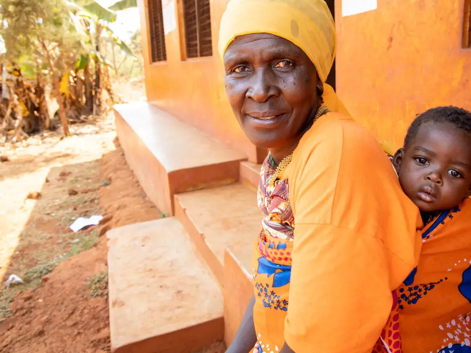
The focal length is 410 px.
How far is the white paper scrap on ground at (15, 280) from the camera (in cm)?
378.9
